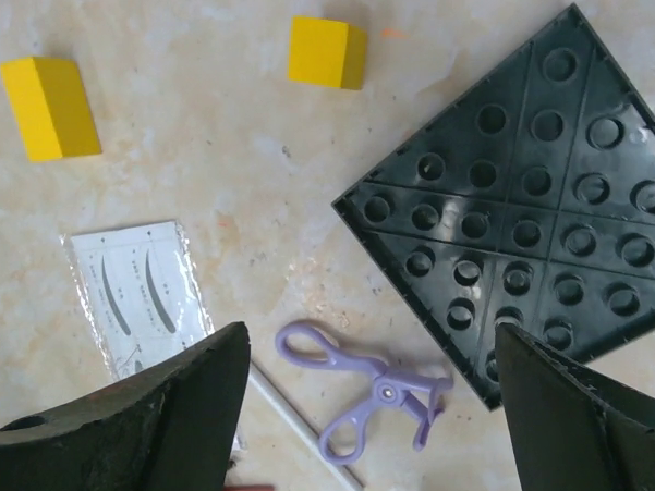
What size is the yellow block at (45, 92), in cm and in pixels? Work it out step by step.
Actual size ≈ 4.9 cm
Endpoints: (35, 57), (64, 157)
Apparent size = √((64 − 35)² + (157 − 57)²) = 104 px
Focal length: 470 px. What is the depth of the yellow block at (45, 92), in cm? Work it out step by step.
Distance = focal length × actual size ÷ apparent size = 470 × 4.9 ÷ 104 = 22.1 cm
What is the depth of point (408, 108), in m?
0.21
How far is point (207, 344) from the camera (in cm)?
11.5
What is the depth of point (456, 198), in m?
0.21
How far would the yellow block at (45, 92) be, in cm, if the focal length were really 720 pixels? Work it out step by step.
Distance = focal length × actual size ÷ apparent size = 720 × 4.9 ÷ 104 = 33.9 cm
